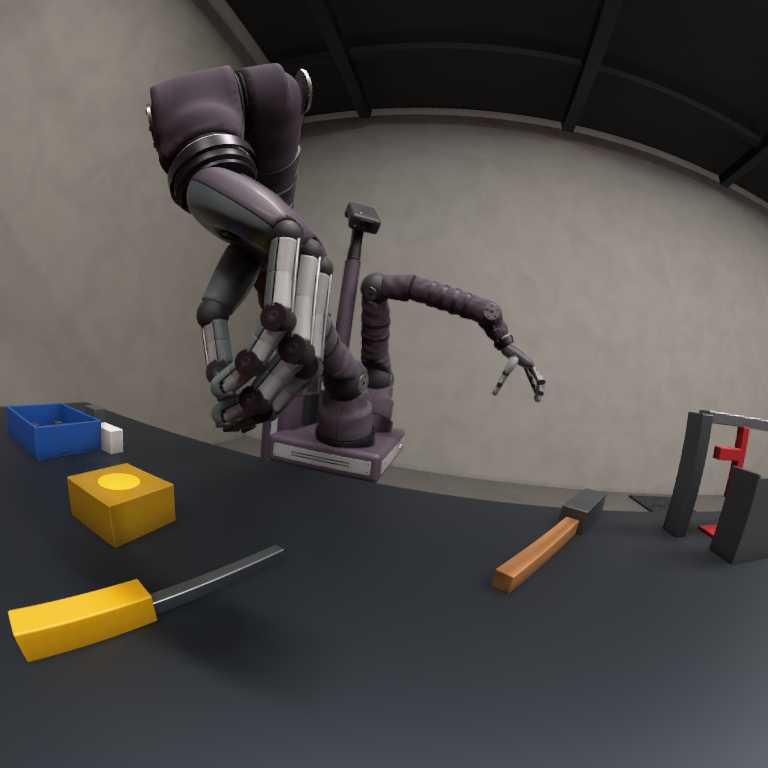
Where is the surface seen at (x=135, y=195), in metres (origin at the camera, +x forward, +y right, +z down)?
(1.984, -2.046, -1.552)

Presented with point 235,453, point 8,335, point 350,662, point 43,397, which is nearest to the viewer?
point 350,662

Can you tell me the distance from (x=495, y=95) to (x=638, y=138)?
2251mm

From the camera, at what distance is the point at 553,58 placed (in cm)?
216.3

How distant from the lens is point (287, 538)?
1.331 ft

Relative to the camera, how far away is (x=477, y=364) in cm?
374.1

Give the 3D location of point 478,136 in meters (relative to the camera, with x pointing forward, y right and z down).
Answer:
(3.666, 1.282, -3.358)

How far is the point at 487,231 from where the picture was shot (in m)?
3.688

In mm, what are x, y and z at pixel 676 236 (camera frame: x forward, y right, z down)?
(3130, 3983, -2009)

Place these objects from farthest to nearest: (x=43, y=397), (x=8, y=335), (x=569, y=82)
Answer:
1. (x=569, y=82)
2. (x=43, y=397)
3. (x=8, y=335)

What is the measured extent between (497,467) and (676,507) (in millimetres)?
3418

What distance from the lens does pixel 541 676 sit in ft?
0.617

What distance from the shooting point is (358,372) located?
0.824m

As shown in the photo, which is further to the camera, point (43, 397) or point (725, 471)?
point (725, 471)

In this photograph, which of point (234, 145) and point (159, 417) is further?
point (159, 417)

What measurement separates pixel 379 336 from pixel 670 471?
446.6 centimetres

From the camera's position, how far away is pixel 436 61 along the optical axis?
2.836 metres

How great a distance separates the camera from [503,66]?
2691mm

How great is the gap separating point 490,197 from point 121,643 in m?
4.584

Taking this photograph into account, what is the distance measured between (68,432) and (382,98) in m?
5.314

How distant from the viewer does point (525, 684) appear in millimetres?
182

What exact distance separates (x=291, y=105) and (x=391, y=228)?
4.081 meters

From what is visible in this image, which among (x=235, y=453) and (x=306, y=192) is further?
(x=306, y=192)
